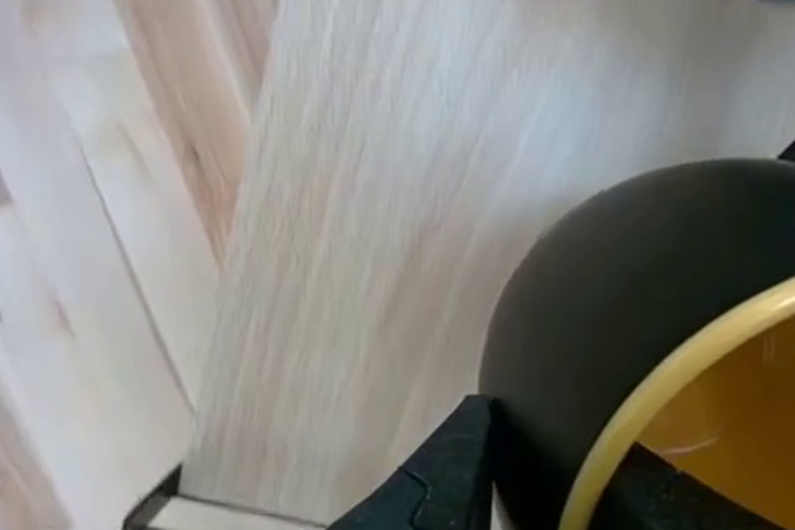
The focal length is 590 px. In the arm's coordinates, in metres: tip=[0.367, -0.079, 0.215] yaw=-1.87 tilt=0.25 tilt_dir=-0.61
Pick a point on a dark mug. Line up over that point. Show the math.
Dark mug: at (658, 302)
Spot straight below the gripper: (517, 424)
Gap right in the image ≈ 0.011 m
Gap up in the image ≈ 0.025 m
Image right, in the arm's axes = (cos(yaw), sin(yaw)) = (cos(-1.87), sin(-1.87)) = (-0.295, -0.956)
Image up, in the arm's axes = (-sin(yaw), cos(yaw)) = (0.956, -0.295)
Move = gap right * image right + gap up * image up = 0.011 * (-0.295, -0.956) + 0.025 * (0.956, -0.295) = (0.021, -0.018) m
Target = tip + move = (0.367, -0.079) + (0.021, -0.018) = (0.388, -0.097) m
Distance to move = sqrt(0.021^2 + (-0.018)^2) = 0.028 m
Lined up before moving (within 0.02 m)? 0.028 >= 0.02, so no
